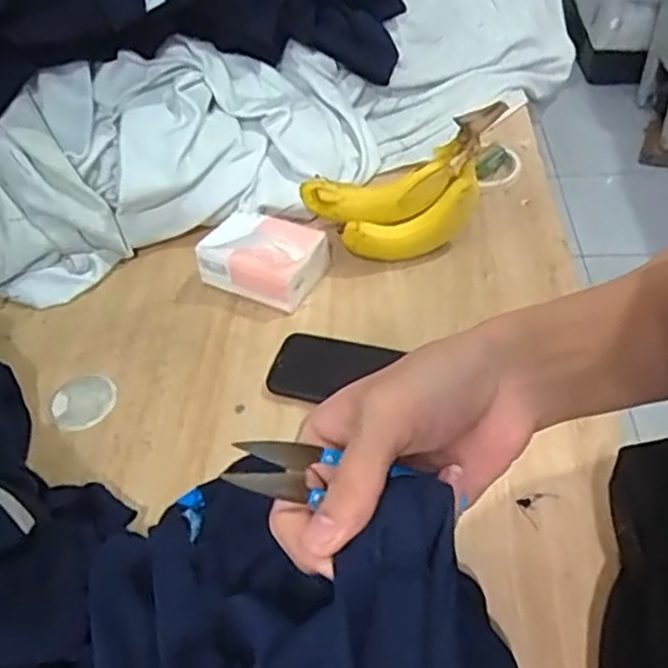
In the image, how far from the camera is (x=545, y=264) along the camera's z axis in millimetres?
775

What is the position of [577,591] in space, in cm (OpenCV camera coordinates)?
(17.8, 18.9, 50.6)

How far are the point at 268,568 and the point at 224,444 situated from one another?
6.58 inches

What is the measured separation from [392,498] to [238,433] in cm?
35.5

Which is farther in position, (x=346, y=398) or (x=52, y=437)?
(x=52, y=437)

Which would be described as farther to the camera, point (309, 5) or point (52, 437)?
point (309, 5)

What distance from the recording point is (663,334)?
1.237 ft

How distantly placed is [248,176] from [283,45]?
0.215 m

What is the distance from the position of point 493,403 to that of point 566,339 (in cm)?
6.5

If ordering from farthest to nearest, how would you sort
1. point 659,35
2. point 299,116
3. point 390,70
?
1. point 659,35
2. point 390,70
3. point 299,116

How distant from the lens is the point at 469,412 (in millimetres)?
313

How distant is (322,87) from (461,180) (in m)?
0.325

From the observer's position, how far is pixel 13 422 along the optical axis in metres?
0.558

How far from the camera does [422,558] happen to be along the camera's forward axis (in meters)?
0.296

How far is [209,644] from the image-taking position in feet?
1.350

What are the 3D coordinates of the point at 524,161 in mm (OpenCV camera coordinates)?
(246, -223, 879)

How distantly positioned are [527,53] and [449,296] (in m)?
0.537

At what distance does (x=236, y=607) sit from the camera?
436 millimetres

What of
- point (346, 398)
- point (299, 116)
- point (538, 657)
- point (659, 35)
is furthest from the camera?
point (659, 35)

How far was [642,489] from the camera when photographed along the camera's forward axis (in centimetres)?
44.0

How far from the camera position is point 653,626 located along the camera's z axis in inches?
14.70

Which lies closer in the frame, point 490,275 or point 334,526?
point 334,526

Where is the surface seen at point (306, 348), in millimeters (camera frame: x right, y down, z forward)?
(-28, 14, 684)
